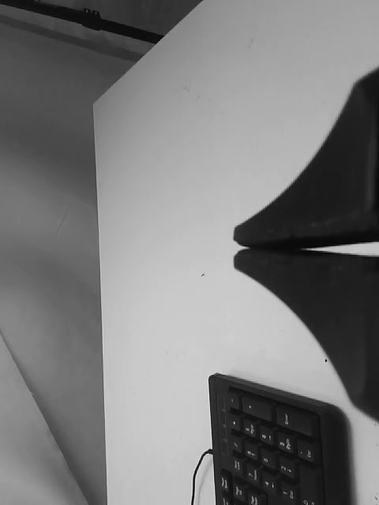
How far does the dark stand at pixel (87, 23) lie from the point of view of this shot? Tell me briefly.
Depth: 905mm.
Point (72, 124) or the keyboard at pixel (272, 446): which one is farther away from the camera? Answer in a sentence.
Point (72, 124) is deeper.
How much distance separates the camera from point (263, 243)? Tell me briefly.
Roughly 96mm.
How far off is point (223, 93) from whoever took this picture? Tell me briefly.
405mm, roughly.
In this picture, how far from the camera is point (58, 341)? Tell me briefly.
Around 860mm.
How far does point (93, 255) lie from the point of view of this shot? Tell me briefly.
921mm from the camera.
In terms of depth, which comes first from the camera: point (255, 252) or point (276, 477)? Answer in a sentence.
Point (255, 252) is closest.
